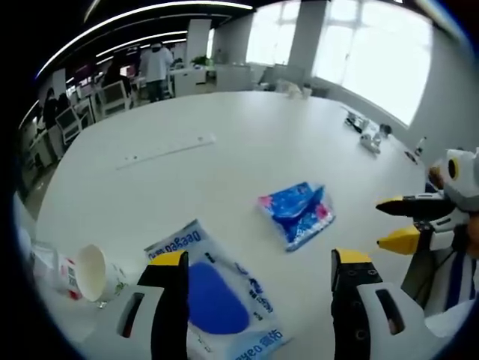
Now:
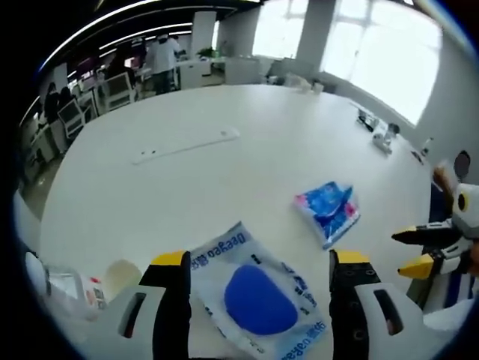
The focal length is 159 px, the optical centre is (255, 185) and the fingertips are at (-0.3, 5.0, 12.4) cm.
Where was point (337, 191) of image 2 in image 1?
[309, 192]
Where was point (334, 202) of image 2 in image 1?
[302, 203]
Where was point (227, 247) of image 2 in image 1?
[182, 244]
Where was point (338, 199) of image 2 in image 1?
[307, 199]
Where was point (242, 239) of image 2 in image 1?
[198, 237]
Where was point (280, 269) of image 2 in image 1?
[233, 270]
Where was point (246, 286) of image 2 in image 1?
[200, 284]
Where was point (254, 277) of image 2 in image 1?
[208, 275]
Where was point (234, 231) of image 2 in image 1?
[190, 228]
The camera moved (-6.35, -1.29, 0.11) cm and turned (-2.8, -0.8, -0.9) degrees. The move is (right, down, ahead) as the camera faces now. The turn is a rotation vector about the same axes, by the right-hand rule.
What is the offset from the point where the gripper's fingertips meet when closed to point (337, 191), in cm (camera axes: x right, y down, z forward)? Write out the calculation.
In image 1: (309, 192)
Lens distortion: too large to triangulate
Estimated depth ≈ 31.6 cm
Right of the camera ≈ 18.2 cm
Down from the camera ≈ 1.4 cm
Offset = (right, down, depth) − fingertips = (18.2, 1.4, 31.6) − (-0.3, 5.0, 12.4) = (18.5, -3.6, 19.2) cm
Between the fingers? no
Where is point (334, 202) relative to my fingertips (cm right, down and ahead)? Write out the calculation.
In image 1: (302, 203)
Lens distortion: too large to triangulate
Estimated depth ≈ 28.0 cm
Right of the camera ≈ 15.3 cm
Down from the camera ≈ 3.4 cm
Offset = (right, down, depth) − fingertips = (15.3, 3.4, 28.0) − (-0.3, 5.0, 12.4) = (15.6, -1.6, 15.6) cm
Between the fingers? no
